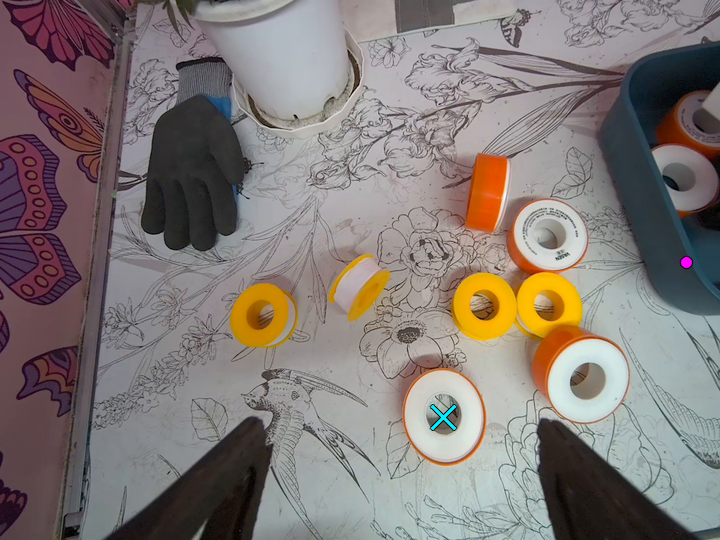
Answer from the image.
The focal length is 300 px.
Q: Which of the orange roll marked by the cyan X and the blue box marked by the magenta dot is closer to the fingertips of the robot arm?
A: The orange roll
